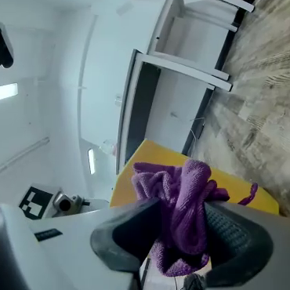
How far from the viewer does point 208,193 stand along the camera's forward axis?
0.087 meters

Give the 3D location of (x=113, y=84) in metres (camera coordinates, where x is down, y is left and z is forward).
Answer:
(-0.886, 0.508, 1.700)

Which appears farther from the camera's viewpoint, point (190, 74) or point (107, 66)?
point (107, 66)

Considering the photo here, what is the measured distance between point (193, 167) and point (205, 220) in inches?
1.85

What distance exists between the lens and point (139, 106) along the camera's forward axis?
3.803 ft

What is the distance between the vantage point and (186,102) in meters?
1.432

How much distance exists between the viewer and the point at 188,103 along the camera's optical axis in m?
1.432

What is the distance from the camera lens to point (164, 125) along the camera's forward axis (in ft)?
5.513

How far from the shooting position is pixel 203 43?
40.31 inches

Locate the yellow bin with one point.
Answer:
(263, 203)

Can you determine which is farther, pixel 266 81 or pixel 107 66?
pixel 107 66

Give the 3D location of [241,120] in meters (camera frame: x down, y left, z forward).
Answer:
(-0.103, -0.399, 0.384)

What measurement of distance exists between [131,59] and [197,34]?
1011mm

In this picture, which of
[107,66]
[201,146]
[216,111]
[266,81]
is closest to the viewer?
[266,81]

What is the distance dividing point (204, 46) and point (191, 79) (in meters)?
0.450

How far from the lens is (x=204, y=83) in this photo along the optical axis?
124.1cm

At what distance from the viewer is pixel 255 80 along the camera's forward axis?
31.3 centimetres

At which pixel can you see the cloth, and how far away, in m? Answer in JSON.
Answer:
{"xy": [183, 202], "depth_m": 0.086}

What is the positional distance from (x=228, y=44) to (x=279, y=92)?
1.416 metres
